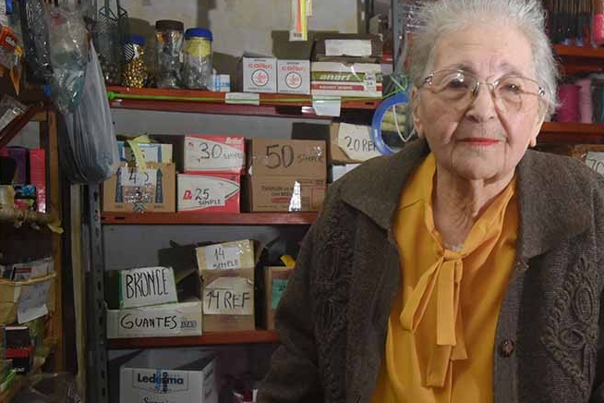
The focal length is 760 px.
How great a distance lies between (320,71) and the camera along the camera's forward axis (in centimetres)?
304

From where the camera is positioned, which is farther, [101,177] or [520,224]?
[101,177]

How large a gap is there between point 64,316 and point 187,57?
3.87ft

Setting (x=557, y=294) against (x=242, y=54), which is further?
(x=242, y=54)

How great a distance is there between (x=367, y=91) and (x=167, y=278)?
3.52 feet

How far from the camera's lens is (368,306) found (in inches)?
51.0

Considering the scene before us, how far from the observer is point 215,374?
325 centimetres

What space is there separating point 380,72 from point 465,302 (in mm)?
1940

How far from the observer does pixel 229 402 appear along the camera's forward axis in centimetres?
317

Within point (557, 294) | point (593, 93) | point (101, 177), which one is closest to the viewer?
point (557, 294)

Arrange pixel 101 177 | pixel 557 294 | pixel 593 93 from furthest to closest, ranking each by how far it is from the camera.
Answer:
pixel 593 93 > pixel 101 177 > pixel 557 294

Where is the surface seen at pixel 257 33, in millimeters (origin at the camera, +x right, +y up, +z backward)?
(-197, 761, -3580)

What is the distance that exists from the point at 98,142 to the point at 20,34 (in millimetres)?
542

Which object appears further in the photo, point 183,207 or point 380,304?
point 183,207

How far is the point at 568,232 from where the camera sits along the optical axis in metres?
1.20

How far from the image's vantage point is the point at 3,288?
2170 millimetres

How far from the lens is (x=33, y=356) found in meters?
2.33

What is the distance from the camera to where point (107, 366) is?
126 inches

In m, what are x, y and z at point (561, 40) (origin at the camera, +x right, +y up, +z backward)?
(1.12, 0.69, -3.25)

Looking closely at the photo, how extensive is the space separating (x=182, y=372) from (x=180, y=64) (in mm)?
1184

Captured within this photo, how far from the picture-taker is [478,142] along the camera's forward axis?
1283 millimetres

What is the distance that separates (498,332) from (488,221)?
8.2 inches

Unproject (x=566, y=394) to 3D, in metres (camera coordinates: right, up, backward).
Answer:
(0.42, -0.30, -1.15)
